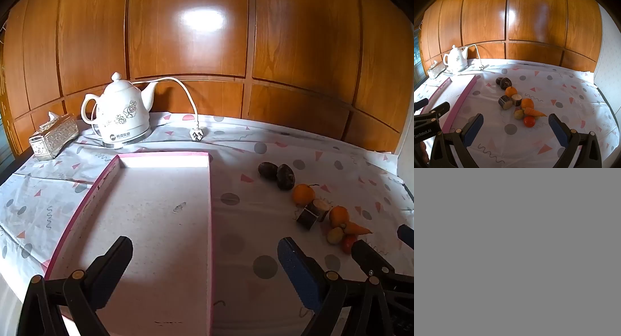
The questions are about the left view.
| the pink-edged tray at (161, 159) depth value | 326 mm |
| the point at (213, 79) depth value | 476 mm |
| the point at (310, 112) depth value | 474 mm |
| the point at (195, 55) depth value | 435 mm |
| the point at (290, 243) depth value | 88 mm |
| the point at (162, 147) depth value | 380 mm |
